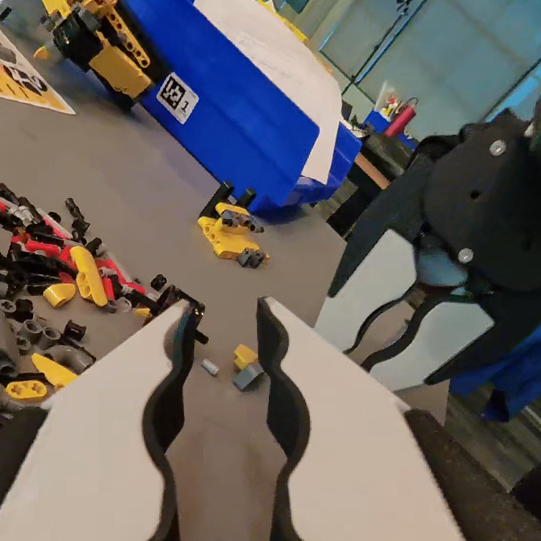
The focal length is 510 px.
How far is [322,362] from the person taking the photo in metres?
0.11

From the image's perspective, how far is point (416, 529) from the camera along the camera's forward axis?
6.9 cm

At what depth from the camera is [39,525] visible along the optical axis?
65 millimetres

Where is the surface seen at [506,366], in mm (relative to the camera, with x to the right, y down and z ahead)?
(928, 399, 2063)

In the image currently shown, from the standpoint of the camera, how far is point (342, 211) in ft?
6.18

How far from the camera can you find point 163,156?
1.593 ft

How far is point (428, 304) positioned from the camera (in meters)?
0.24

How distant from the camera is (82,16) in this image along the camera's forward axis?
39.6 cm

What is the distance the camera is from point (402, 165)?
172.9cm

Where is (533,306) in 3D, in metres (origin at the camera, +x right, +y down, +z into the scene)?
(0.114, 0.019, 0.234)

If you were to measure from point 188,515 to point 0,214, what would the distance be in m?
0.17

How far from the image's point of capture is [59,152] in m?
0.35

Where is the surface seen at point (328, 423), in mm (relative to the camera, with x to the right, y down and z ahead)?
(10, 28, 90)
